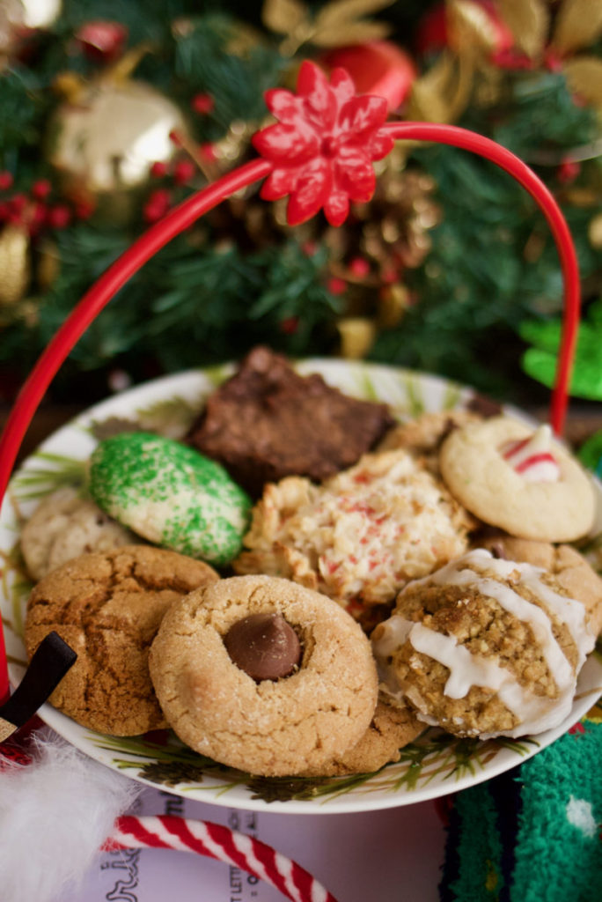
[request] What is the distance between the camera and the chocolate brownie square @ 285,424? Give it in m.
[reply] 0.363 metres from the camera.
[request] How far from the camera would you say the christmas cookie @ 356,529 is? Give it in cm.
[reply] Around 32.3 centimetres.
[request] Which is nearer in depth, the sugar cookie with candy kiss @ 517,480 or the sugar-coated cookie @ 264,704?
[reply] I'd say the sugar-coated cookie.
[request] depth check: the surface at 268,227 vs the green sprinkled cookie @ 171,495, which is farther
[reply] Probably the surface at 268,227.
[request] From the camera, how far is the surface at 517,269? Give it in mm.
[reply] Around 438 millimetres.
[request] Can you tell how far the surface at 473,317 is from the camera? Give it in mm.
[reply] That's 447 millimetres.
